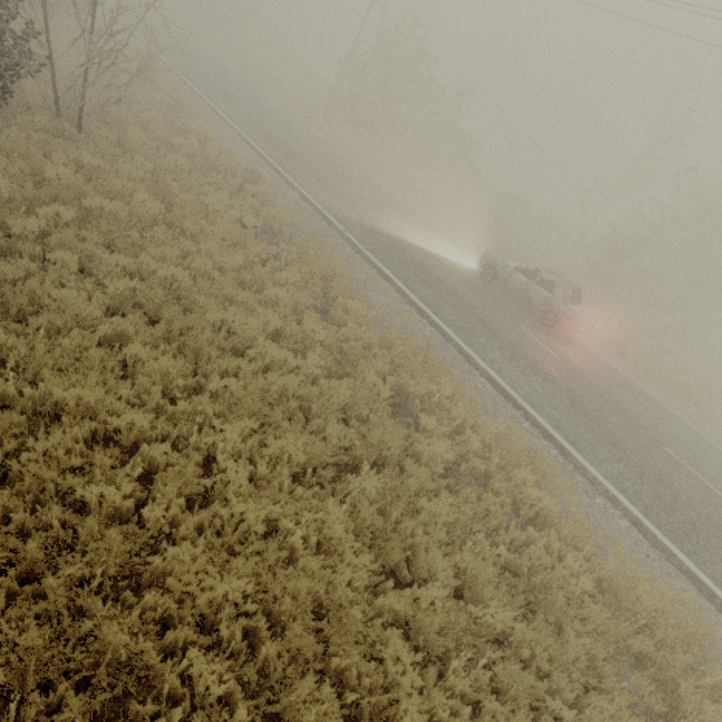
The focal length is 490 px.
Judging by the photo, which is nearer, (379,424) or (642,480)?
(379,424)

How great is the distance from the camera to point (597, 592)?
728cm

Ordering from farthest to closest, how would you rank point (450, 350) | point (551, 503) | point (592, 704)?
point (450, 350)
point (551, 503)
point (592, 704)

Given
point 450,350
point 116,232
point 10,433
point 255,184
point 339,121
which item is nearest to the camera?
point 10,433

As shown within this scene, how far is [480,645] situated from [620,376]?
12.8 m

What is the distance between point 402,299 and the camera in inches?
535

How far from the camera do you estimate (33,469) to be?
4.24 m

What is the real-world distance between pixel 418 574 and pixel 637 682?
3047 millimetres

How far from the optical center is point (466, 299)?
15.3 meters

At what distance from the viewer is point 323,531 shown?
5499 millimetres

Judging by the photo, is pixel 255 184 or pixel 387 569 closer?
pixel 387 569

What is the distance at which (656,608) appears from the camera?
7095 mm

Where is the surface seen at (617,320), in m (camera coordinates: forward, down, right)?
(20.93, -1.51, 10.12)

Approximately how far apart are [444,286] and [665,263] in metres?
15.3

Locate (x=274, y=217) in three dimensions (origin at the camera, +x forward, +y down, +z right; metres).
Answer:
(13.75, -3.91, -2.44)

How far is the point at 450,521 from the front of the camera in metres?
6.32

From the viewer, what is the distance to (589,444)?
1087cm

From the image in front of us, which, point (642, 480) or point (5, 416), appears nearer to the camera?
point (5, 416)
